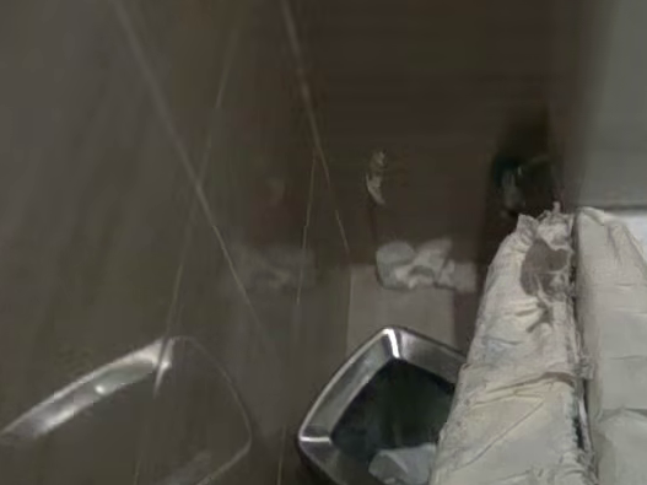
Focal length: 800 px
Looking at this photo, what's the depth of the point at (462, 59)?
92.8 centimeters
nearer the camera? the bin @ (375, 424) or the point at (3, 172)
The point at (3, 172)
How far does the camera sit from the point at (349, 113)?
101.2 centimeters
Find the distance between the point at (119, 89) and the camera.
45.3 centimeters
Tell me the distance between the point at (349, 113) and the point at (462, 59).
16.2 centimeters
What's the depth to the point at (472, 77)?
94.6 centimeters
